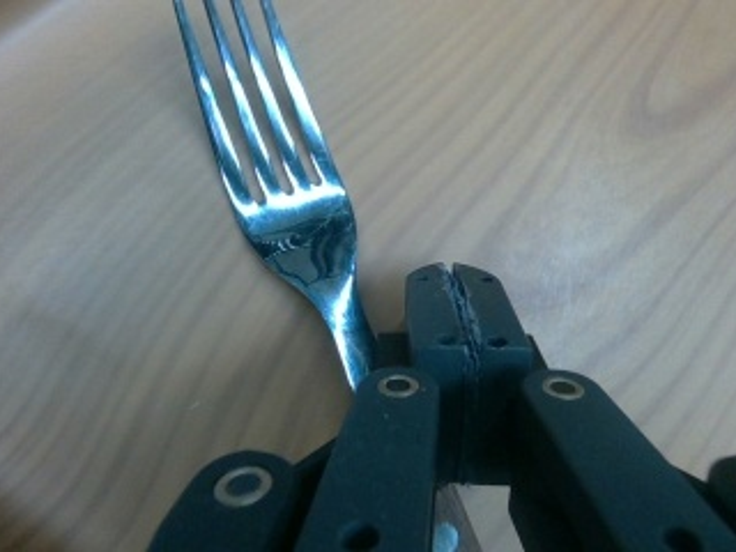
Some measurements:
pixel (228, 290)–pixel (189, 265) distance (millimeters): 10
depth to pixel (566, 428) (millimeters): 60
estimated depth of pixel (318, 422) (millimeters): 108
